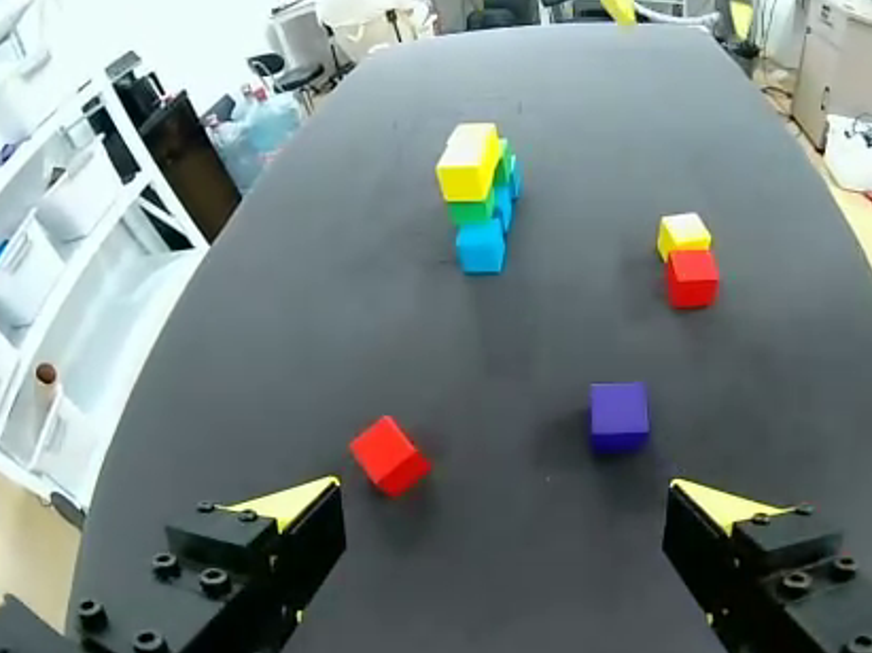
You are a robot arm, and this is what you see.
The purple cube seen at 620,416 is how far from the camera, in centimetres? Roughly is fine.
About 23 cm.
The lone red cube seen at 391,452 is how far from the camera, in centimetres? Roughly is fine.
About 24 cm.
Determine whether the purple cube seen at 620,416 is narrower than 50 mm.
yep
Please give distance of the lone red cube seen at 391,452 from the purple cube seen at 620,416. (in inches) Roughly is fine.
That's roughly 5 in.
